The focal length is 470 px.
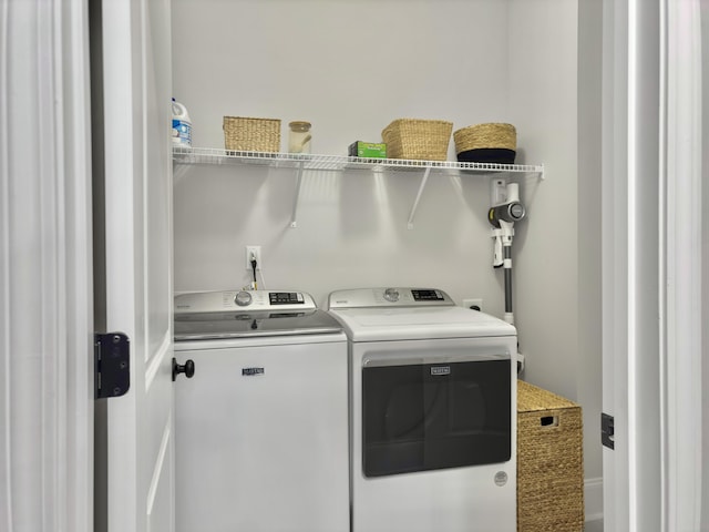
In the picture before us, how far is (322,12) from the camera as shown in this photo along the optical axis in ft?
7.88

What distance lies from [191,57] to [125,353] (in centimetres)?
196

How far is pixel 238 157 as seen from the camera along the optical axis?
2.09 meters

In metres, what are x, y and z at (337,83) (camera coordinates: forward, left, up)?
(2.44, 0.09, 0.94)

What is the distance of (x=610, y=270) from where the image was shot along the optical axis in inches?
27.5

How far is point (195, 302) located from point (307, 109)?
3.64 ft

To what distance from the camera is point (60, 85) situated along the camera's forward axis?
565 mm

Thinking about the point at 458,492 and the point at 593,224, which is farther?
the point at 593,224

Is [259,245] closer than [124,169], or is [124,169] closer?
[124,169]

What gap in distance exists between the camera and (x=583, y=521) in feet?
6.70

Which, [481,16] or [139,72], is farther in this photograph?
[481,16]

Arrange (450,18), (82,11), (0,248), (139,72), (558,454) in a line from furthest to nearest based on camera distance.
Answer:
(450,18) → (558,454) → (139,72) → (82,11) → (0,248)

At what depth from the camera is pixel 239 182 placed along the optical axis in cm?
230

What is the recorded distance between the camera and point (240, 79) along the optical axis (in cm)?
230

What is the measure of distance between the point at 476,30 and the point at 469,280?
140cm

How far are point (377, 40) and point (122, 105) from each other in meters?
2.11

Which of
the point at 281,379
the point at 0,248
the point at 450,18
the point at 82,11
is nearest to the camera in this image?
the point at 0,248

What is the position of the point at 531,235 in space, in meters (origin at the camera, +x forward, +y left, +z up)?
(2.49, -0.93, 0.16)

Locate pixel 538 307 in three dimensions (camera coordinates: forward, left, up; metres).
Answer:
(2.45, -0.95, -0.21)

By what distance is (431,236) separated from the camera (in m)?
2.58

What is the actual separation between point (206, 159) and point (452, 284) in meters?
1.43

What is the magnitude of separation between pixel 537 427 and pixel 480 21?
2.15 m

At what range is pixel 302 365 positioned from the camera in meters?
1.71
